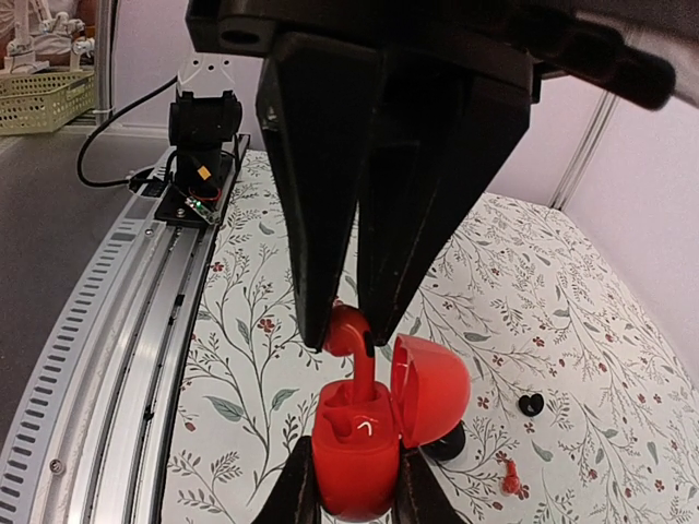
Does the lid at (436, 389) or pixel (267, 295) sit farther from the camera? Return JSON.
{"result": "pixel (267, 295)"}
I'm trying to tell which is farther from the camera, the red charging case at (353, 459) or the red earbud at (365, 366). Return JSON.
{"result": "red earbud"}
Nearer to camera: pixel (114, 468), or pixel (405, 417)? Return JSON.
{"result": "pixel (405, 417)"}
